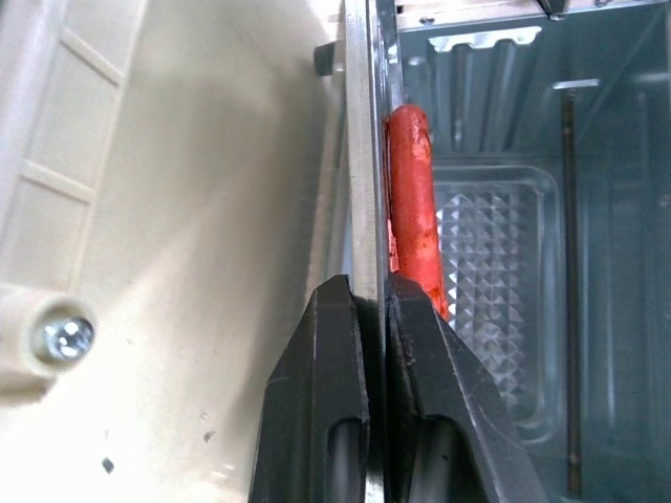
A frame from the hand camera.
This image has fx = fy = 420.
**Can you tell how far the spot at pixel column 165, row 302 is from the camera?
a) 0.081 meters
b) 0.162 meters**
b)

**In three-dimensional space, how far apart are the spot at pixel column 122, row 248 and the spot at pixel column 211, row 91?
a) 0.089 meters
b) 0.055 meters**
a)

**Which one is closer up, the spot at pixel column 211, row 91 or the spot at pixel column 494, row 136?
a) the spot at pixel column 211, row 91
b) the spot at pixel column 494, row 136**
a)

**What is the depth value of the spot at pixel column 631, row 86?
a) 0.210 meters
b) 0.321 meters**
a)

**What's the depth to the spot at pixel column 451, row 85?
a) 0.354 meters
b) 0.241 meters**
b)

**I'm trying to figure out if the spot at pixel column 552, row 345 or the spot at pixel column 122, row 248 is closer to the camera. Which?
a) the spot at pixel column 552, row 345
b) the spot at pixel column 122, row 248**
b)

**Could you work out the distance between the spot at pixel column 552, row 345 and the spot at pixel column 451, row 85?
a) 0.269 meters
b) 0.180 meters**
b)

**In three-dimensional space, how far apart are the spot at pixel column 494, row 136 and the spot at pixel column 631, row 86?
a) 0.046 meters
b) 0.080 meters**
b)

